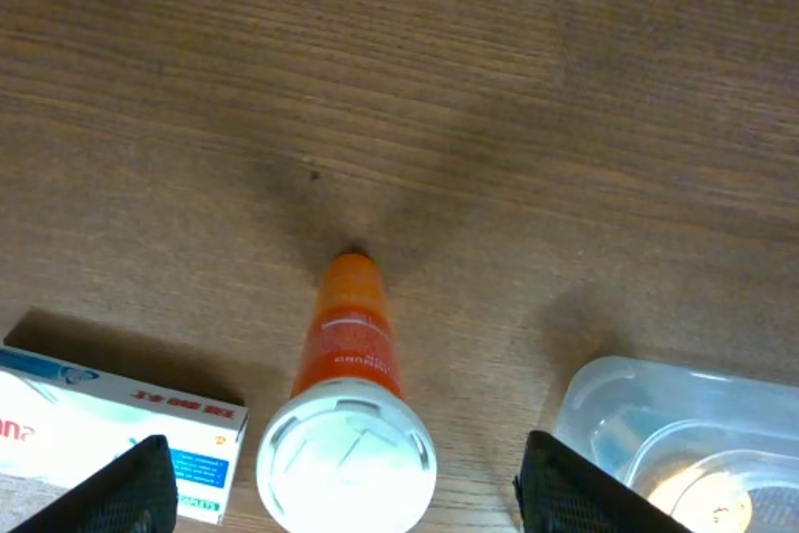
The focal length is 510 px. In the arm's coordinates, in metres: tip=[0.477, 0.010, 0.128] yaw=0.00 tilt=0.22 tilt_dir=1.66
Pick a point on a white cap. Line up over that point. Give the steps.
White cap: pixel (344, 457)
Going straight down, the gripper lands at: (347, 460)
Offset right in the image ≈ 0.000 m
Offset up in the image ≈ 0.001 m
Image right, in the arm's axes = (cos(yaw), sin(yaw)) = (cos(0.00), sin(0.00)) = (1.000, 0.000)
Image up, in the arm's axes = (-sin(yaw), cos(yaw)) = (0.000, 1.000)
Move = offset right × image right + offset up × image up = 0.000 × (1.000, 0.000) + 0.001 × (0.000, 1.000) = (0.000, 0.001) m
Goal = tip + move = (0.477, 0.010) + (0.000, 0.001) = (0.477, 0.011) m
Length of the move = √(0.000² + 0.001²) = 0.001 m
Lined up already (within 0.02 m)? 0.001 < 0.02, so yes
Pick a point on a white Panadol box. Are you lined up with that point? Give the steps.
White Panadol box: pixel (55, 415)
Going straight down, the gripper lands at: (347, 460)
Offset right in the image ≈ -0.128 m
Offset up in the image ≈ -0.053 m (as if seen from straight overhead; perspective puts the point's pixel above the landing spot)
Image right, in the arm's axes = (cos(yaw), sin(yaw)) = (cos(0.00), sin(0.00)) = (1.000, 0.000)
Image up, in the arm's axes = (-sin(yaw), cos(yaw)) = (0.000, 1.000)
Move = offset right × image right + offset up × image up = -0.128 × (1.000, 0.000) + (-0.053) × (0.000, 1.000) = (-0.128, -0.053) m
Goal = tip + move = (0.477, 0.010) + (-0.128, -0.053) = (0.349, -0.043) m
Length of the move = √((-0.128)² + (-0.053)²) = 0.139 m
Lined up (within 0.02 m)? 0.139 ≥ 0.02, so no
